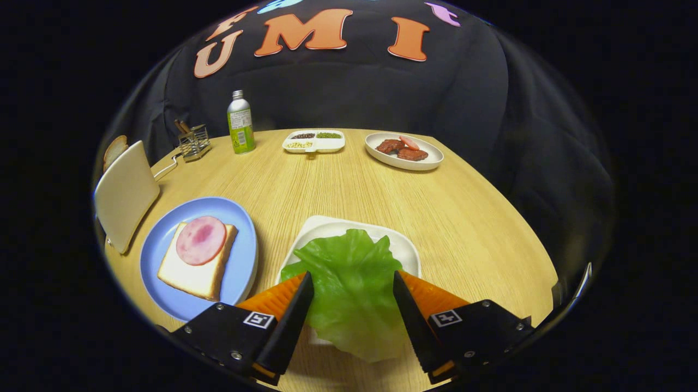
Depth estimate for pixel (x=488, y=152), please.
about 597 mm
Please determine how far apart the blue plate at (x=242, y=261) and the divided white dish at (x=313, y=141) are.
about 373 mm
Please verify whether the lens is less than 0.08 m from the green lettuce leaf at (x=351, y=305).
no
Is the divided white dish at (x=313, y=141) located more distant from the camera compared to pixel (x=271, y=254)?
yes
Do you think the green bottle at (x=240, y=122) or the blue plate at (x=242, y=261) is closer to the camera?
the blue plate
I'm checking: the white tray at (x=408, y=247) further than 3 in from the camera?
yes
